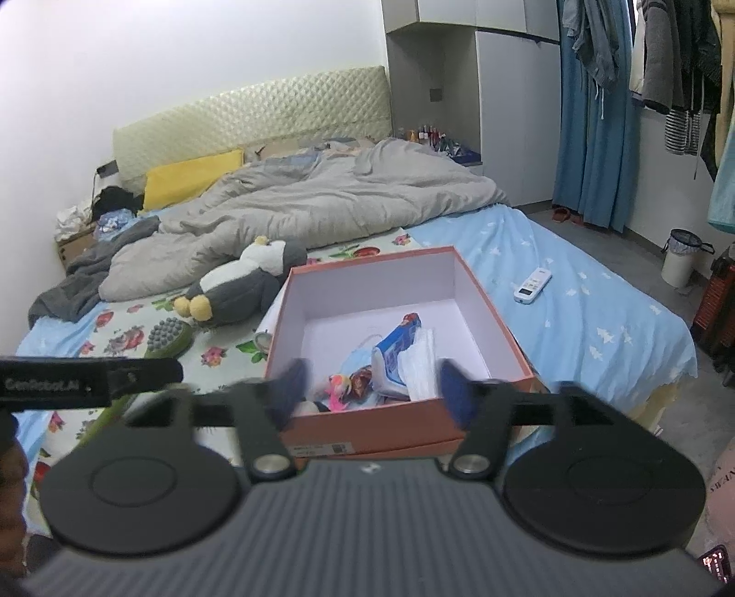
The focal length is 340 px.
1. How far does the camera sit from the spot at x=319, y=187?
Around 1.077 m.
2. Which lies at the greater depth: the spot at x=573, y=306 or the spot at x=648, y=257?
The spot at x=648, y=257.
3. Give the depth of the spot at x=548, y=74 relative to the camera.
Around 1.757 m.
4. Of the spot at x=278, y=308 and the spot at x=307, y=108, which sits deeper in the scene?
The spot at x=307, y=108.
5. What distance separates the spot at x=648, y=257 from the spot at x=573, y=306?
Around 1.807 m.
